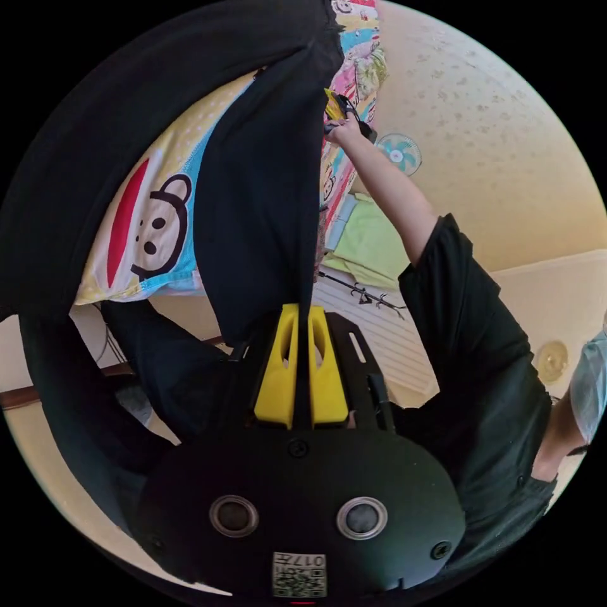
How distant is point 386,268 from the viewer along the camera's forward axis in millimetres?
1729

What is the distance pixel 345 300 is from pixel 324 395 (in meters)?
2.00

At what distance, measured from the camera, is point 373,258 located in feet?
5.60

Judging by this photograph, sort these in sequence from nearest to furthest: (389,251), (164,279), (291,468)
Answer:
(291,468), (164,279), (389,251)

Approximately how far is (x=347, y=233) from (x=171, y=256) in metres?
1.76

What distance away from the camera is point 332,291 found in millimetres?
2034

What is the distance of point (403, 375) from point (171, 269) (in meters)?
2.44

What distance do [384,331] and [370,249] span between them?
944 millimetres

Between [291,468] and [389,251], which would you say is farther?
[389,251]

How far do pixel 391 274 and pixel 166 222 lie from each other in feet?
6.31

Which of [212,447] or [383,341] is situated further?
[383,341]

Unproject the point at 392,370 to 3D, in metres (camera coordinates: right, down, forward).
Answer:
(1.055, 0.745, 1.991)

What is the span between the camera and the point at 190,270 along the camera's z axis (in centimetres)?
22.1

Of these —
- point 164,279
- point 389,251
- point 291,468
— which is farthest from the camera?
point 389,251

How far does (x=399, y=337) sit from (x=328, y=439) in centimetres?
219.4

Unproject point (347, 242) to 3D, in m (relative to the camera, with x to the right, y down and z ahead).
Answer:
(0.403, -0.688, 1.698)

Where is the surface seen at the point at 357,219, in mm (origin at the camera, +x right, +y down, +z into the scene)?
(518, -947, 1660)

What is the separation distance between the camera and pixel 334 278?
199.5 cm

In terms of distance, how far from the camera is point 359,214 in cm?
165.3

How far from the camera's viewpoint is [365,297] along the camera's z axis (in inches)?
76.96

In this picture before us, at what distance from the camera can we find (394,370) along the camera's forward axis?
1.99 meters

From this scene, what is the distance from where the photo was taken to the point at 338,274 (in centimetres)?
199.5

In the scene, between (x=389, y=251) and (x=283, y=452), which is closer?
(x=283, y=452)
